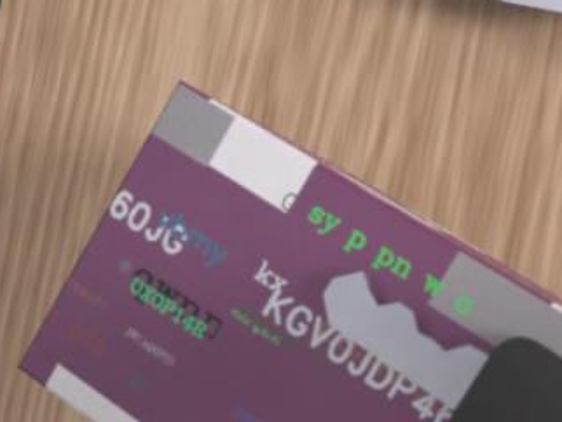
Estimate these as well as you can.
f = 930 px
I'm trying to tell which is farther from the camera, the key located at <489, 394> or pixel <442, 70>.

pixel <442, 70>

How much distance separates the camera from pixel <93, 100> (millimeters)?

256 mm

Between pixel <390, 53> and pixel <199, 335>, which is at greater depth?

pixel <390, 53>

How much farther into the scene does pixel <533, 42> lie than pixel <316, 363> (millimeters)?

89 mm

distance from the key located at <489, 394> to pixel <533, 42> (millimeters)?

124 mm

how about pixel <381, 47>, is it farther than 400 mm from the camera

no

